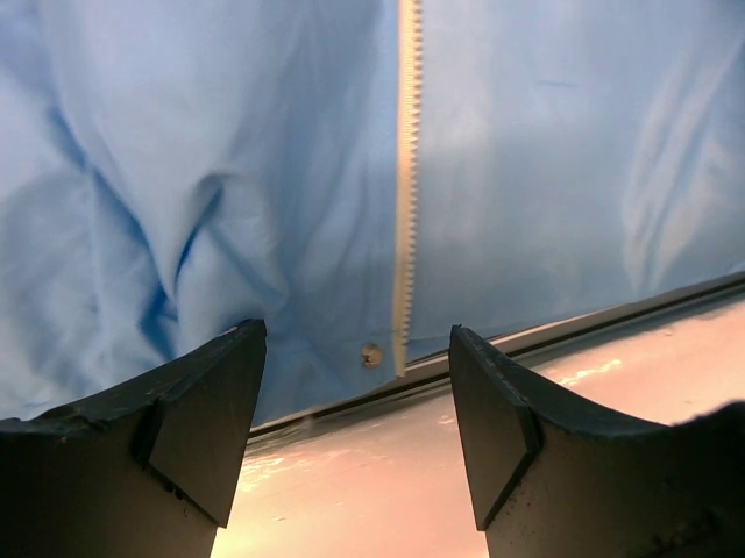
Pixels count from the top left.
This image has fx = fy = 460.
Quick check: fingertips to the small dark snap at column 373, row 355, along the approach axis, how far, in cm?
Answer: Approximately 1.0 centimeters.
